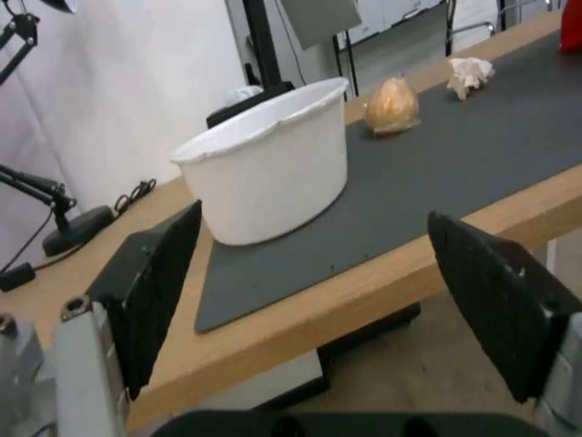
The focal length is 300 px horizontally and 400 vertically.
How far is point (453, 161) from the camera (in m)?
0.328
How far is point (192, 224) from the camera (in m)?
0.120
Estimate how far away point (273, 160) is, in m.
0.290
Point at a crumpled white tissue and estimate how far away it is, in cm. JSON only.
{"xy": [470, 74], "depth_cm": 46.7}
